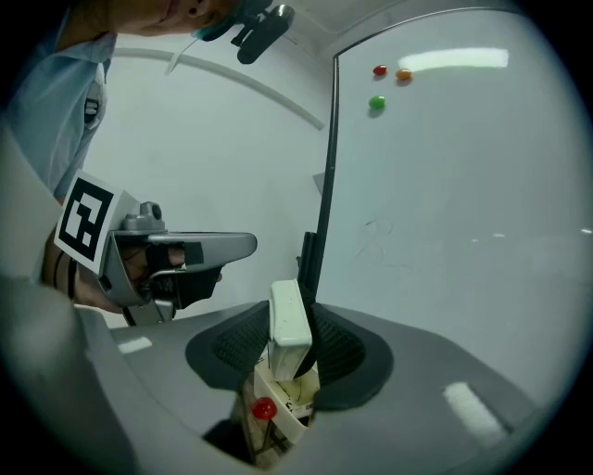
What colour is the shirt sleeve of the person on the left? Light blue
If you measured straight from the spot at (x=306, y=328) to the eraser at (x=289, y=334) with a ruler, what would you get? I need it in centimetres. Roughly 1.2 centimetres in a straight line.
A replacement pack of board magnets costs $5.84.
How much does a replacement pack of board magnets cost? $5.84
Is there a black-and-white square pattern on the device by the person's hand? Yes, there is a black-and-white square marker on it.
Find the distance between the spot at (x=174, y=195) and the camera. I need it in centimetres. 54.7 centimetres.
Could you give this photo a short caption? A gripper holds a pale block in front of a whiteboard while a person stands nearby.
